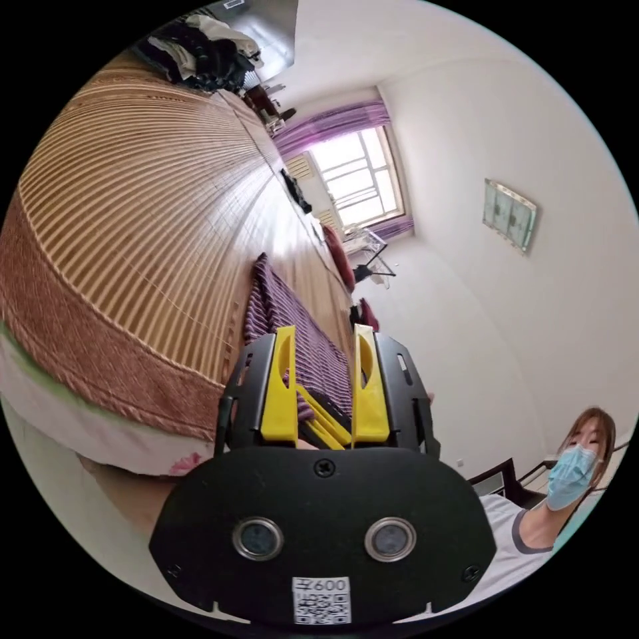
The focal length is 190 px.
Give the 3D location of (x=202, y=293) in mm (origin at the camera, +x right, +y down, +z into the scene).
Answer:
(-163, -43, 221)

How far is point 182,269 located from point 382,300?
3.627 m

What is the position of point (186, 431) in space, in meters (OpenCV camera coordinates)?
(-0.133, 0.103, 0.136)

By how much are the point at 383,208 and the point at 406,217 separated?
2.008 ft

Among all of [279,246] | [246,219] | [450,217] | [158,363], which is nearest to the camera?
[158,363]

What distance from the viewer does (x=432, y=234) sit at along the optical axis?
3.354 m

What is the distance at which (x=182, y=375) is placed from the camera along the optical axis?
6.07 inches

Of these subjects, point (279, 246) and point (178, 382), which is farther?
point (279, 246)

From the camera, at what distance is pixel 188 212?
21.5 centimetres

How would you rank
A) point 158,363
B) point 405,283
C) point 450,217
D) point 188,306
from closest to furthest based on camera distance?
point 158,363, point 188,306, point 450,217, point 405,283

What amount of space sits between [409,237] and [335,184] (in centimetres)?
222.1

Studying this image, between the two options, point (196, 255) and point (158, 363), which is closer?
point (158, 363)

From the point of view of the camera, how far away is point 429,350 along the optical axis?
2.741 m

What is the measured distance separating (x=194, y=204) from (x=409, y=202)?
4.863 meters

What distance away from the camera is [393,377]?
83 mm

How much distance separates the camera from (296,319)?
0.488 m

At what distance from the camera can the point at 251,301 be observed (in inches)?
12.79

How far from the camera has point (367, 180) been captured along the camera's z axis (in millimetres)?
3346

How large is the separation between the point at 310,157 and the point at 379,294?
122.34 inches

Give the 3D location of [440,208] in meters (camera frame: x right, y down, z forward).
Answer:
(2.185, -2.185, 2.690)

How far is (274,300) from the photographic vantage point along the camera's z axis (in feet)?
1.308

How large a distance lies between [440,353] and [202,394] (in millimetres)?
3214
